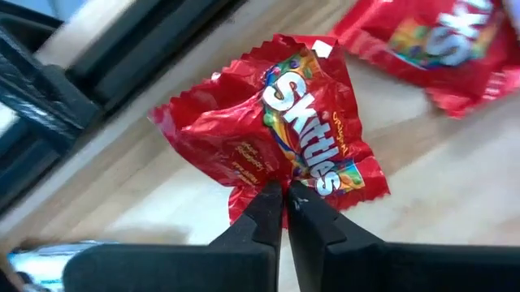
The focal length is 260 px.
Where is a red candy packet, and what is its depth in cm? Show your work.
Pixel: (276, 122)
Edges: (189, 162), (357, 106)
Apparent size = sqrt((357 - 189)**2 + (162 - 106)**2) = 177 px
Physical size ~ 6.5 cm
Depth = focal length * physical size / apparent size = 260 * 6.5 / 177 = 9.5 cm
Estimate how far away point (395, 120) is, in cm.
10.7
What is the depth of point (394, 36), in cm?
9.1
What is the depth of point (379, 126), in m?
0.108
